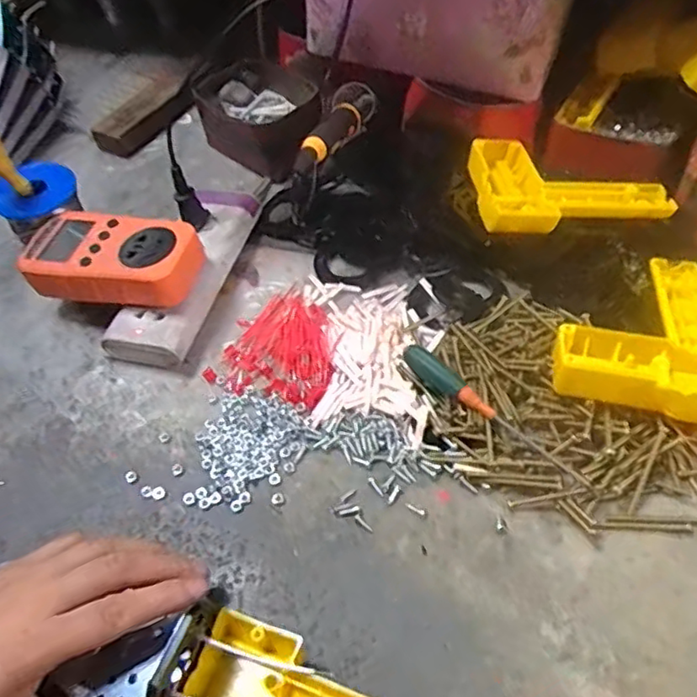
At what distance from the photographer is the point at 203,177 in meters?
0.593

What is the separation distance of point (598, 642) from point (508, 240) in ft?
0.937

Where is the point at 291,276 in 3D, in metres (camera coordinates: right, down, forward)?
(-0.046, -0.059, 0.506)

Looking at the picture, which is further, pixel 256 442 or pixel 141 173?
pixel 141 173

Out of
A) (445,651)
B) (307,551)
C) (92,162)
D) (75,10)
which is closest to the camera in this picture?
(445,651)

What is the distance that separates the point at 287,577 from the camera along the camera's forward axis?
1.184 feet

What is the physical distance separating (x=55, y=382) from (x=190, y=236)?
143 mm

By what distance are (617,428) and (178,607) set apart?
0.906ft

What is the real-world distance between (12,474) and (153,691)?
0.633 feet

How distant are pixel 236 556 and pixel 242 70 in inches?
18.17

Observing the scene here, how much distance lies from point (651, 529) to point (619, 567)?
0.106 feet

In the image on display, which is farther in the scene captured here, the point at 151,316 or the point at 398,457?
the point at 151,316

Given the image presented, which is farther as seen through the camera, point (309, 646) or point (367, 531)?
point (367, 531)

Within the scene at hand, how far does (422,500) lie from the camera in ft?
1.271

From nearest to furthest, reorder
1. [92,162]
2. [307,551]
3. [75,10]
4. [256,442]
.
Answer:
[307,551], [256,442], [92,162], [75,10]

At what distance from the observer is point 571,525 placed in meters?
0.374

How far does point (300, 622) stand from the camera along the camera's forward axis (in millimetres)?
346

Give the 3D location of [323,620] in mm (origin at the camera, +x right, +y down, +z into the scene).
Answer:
(-14, 152, 347)

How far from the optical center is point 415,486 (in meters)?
0.393

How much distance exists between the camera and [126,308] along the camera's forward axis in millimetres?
454

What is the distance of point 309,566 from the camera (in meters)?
0.365

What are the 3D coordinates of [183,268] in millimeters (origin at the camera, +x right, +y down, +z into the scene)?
(-118, -58, 444)

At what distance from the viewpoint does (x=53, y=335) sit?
1.565ft
